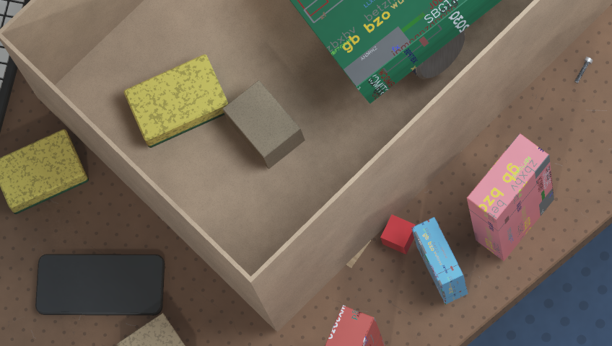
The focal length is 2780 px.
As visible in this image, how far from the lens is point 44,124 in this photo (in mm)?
3193

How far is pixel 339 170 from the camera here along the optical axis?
3133 millimetres

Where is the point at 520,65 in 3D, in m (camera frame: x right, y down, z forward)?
(0.236, -0.119, 3.056)

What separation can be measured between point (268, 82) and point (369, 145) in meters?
0.141

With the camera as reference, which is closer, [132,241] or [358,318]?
[358,318]

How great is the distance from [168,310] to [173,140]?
0.654 feet

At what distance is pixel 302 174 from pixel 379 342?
9.87 inches

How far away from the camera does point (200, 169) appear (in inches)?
124.10

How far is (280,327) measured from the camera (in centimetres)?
308.5

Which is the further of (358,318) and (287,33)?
(287,33)

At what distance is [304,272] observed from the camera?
300.0 cm

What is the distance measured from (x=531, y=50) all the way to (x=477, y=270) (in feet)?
0.830

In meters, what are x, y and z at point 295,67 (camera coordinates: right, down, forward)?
(-0.012, -0.121, 3.175)

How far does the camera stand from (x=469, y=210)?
297.7cm

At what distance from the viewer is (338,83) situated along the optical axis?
3.163 meters

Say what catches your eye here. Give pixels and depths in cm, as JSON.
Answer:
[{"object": "box", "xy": [511, 197], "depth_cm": 292.6}]

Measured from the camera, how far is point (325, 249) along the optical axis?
9.839 feet

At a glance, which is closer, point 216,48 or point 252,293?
point 252,293
